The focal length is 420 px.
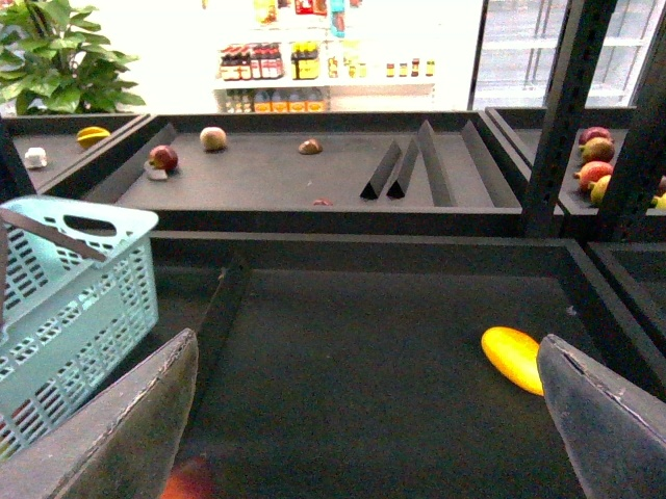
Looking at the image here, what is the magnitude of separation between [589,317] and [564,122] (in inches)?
12.39

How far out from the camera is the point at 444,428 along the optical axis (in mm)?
523

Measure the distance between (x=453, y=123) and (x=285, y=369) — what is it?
1.180 metres

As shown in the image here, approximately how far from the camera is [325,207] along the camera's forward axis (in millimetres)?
887

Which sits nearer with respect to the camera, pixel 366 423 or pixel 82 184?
pixel 366 423

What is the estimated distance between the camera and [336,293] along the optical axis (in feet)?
2.481

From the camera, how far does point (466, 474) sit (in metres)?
0.477

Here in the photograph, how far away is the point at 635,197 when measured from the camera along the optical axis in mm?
707

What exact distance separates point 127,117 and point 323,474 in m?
1.513

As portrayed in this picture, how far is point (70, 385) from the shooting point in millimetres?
506

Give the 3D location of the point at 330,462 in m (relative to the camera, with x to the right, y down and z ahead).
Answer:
(-0.003, 0.250, 0.496)

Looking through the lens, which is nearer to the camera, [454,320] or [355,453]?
[355,453]

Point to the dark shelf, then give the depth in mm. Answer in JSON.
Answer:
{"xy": [365, 352], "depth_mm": 636}

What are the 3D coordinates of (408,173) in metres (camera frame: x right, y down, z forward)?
(0.213, -0.231, 1.172)

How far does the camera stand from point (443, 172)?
1.138 metres

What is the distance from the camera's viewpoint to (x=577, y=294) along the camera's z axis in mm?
697

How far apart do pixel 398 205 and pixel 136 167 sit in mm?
816
